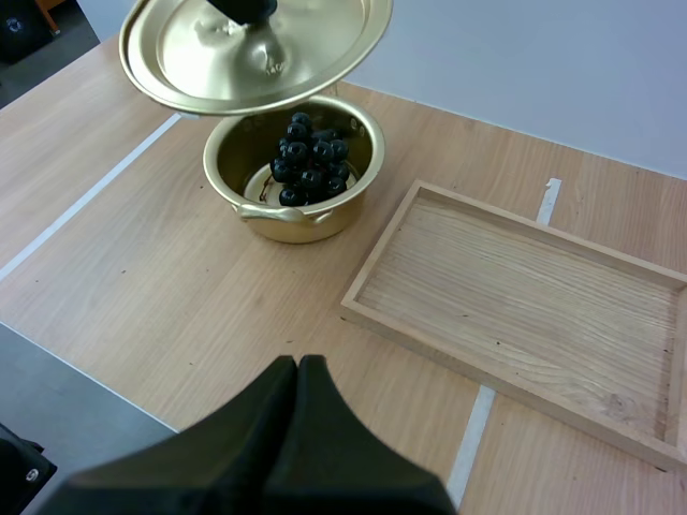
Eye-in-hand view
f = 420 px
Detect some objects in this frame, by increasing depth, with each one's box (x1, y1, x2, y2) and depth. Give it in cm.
1. wooden tray: [342, 182, 687, 470]; 33.9 cm
2. gold pot: [204, 95, 384, 244]; 42.5 cm

